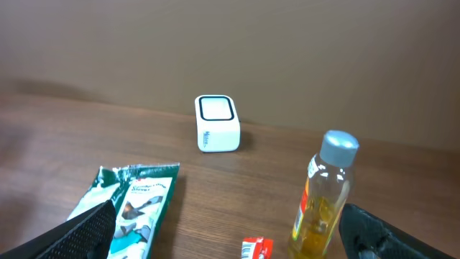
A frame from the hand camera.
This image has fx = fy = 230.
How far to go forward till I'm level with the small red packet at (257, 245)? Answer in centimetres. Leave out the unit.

10.4

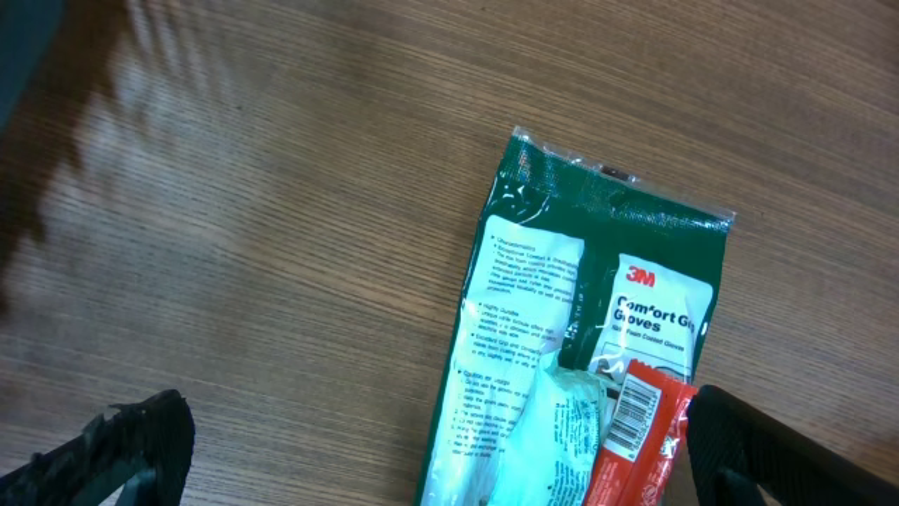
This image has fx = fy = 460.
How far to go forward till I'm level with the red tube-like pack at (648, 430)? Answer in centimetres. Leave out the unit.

6.5

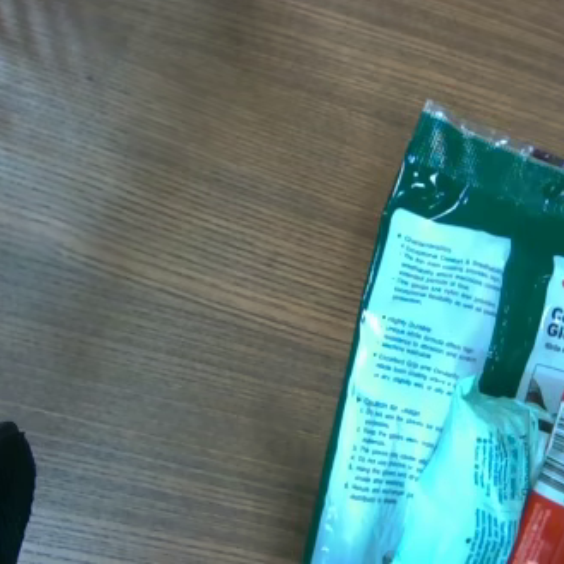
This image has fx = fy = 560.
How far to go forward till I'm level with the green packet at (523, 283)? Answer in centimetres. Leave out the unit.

13.0

